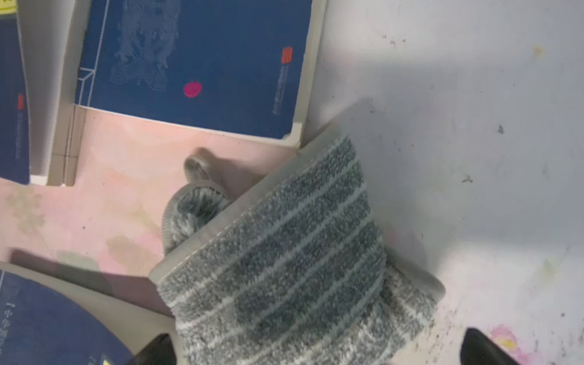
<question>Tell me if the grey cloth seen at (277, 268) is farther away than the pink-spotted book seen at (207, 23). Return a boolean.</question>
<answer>false</answer>
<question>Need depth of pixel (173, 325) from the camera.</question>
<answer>Roughly 17.2 centimetres from the viewpoint.</answer>
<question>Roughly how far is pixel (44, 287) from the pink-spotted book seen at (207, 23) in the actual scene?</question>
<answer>About 16.4 centimetres, straight-line.</answer>
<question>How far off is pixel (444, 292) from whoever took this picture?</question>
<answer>I'd estimate 15.7 centimetres.</answer>
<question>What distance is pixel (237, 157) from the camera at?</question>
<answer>That's 17.1 centimetres.</answer>
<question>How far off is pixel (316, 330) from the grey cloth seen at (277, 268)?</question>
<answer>2.9 centimetres</answer>
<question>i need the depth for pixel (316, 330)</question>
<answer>I'd estimate 12.0 centimetres.</answer>
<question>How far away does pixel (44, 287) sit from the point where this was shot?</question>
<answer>17.0 centimetres, roughly.</answer>
